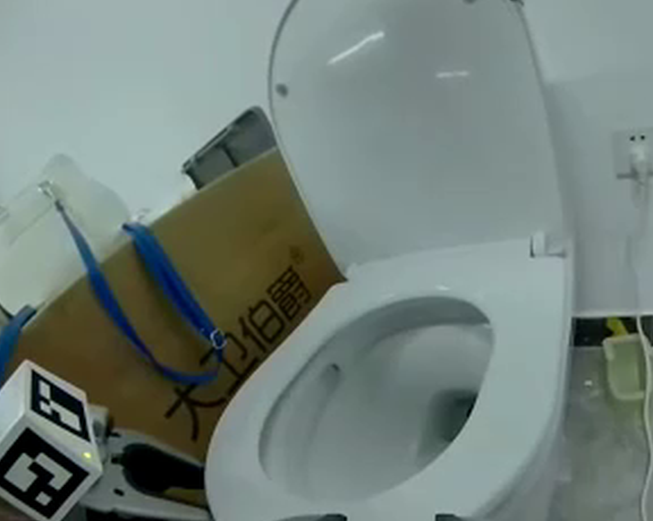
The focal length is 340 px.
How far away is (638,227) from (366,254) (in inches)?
20.46

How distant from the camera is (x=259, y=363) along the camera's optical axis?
0.577 metres

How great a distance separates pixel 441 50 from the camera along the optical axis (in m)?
0.357

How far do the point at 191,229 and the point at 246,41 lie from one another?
0.487m

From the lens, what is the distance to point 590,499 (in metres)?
0.381

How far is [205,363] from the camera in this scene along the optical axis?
19.85 inches

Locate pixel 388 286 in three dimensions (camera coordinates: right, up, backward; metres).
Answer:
(0.091, -0.037, -0.496)

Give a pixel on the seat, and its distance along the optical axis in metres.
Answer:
[518, 365], 0.271 metres

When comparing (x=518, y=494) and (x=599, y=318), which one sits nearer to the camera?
(x=518, y=494)

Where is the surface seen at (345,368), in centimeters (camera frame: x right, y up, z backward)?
(2.6, -15.7, -48.2)

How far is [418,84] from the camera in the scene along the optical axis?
1.281 feet

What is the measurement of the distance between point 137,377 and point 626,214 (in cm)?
85.4

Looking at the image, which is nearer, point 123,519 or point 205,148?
point 123,519

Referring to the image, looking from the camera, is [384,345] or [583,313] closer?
[384,345]

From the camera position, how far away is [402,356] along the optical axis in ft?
1.751

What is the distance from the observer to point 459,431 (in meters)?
0.497

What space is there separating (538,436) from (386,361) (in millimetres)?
336

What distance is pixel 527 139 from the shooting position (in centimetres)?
34.1
